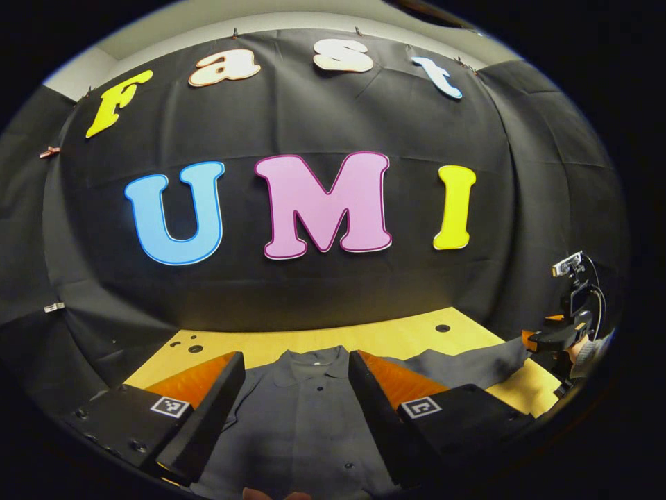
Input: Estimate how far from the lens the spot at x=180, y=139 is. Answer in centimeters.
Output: 45 centimeters.
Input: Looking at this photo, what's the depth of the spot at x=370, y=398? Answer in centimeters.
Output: 8 centimeters.
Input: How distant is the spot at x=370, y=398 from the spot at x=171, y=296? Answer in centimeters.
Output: 77 centimeters.
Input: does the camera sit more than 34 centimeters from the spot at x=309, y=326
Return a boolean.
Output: True
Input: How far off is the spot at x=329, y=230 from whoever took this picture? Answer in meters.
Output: 0.59 meters.
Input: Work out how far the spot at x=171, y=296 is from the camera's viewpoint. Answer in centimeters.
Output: 59 centimeters.
